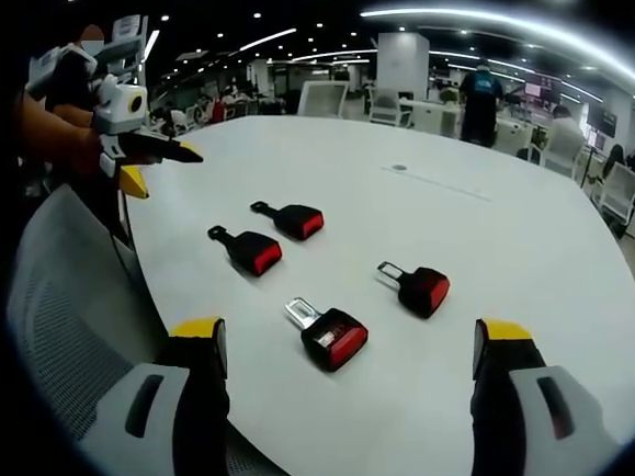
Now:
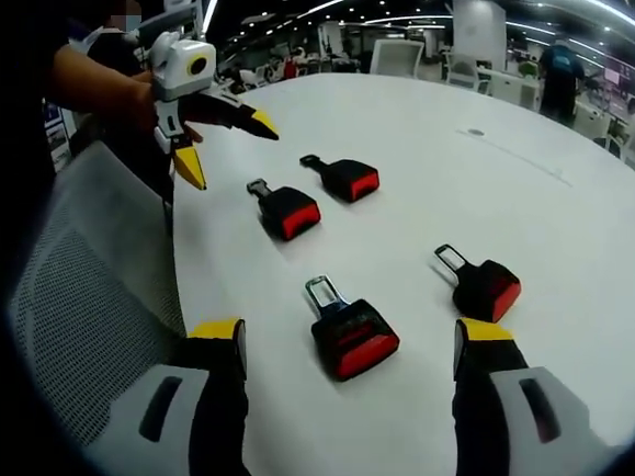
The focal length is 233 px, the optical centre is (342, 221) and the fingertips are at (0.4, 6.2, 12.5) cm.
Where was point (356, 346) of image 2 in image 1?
[338, 341]
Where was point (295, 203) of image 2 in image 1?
[261, 244]
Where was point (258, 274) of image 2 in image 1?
[240, 305]
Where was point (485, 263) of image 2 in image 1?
[417, 270]
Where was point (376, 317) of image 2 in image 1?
[348, 318]
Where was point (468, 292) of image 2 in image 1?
[408, 291]
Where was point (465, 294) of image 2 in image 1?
[406, 293]
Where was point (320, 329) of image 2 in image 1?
[308, 335]
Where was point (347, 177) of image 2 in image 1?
[297, 219]
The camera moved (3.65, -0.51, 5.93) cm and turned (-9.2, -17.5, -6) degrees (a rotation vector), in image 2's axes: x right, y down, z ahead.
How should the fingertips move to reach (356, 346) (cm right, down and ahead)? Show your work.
In image 1: (338, 341)
Lens distortion: noticeable, but triangulation still works here
With the camera's turn undone = (338, 341) rotated by (9.2, 17.5, 6) degrees = (398, 303)
Disparity in y = 303 - 346 = -43 px
Pixels from centre = 303 - 221 = 82 px
Depth = (focal length · move down - pixels from centre · move ahead) / disparity = (233 · (-0.51) - 82 · 5.93) / (-43) = (-118.83 - 486.26) / (-43) = -605.09 / (-43) = 14.1 cm
Right of the camera ≈ 0.9 cm
Down from the camera ≈ 8.5 cm
From the fingertips = (right, down, depth) - fingertips = (0.9, 8.5, 14.1) - (0.4, 6.2, 12.5) = (0.5, 2.3, 1.6) cm
Would closing now pinch that exact spot? no
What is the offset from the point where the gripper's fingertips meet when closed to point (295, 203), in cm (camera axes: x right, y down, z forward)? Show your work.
In image 1: (261, 244)
Lens distortion: too large to triangulate
Estimated depth ≈ 24.6 cm
Right of the camera = (x - centre x) · depth / focal length = (295 - 342) · 24.6 / 233 = -5.0 cm
Down from the camera = (y - centre y) · depth / focal length = (203 - 221) · 24.6 / 233 = -1.9 cm
From the fingertips = (right, down, depth) - fingertips = (-5.0, -1.9, 24.6) - (0.4, 6.2, 12.5) = (-5.4, -8.1, 12.1) cm
Would closing now pinch that exact spot? no
